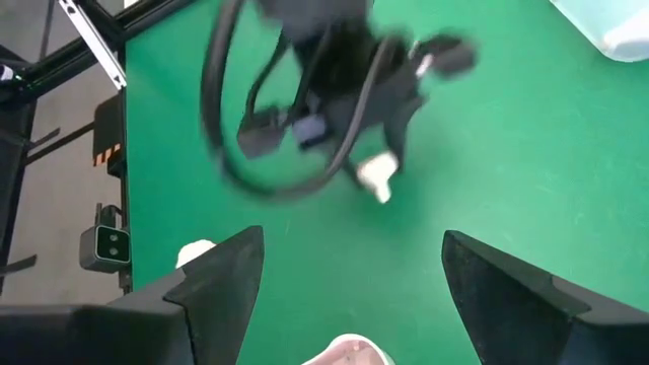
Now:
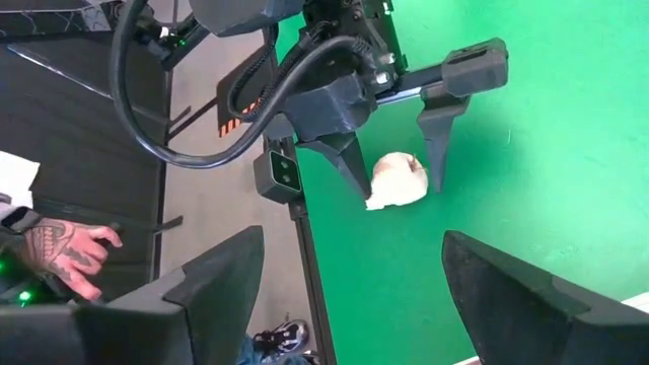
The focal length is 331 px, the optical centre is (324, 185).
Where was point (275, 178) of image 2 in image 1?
[98, 253]
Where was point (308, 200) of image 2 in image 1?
[135, 269]
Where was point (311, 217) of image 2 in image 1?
[135, 285]
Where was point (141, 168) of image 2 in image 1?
out of view
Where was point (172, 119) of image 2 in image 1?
[34, 140]
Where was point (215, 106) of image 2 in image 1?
[90, 132]
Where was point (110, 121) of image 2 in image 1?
out of view
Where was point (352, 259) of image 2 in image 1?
hidden
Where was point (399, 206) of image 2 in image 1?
hidden
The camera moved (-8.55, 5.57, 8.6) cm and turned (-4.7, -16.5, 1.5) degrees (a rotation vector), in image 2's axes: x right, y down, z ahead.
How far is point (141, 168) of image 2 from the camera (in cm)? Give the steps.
Same point in image 1: out of view, so can't triangulate
Estimated depth: about 218.5 cm
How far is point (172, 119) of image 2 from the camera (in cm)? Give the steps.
Same point in image 1: (34, 140)
Lens distortion: small
Corrected for the turn = (34, 140) rotated by (4.7, 16.5, -1.5) degrees = (168, 127)
Disparity in y = 127 - 119 = 8 px, too small to triangulate
Estimated depth: about 256.5 cm
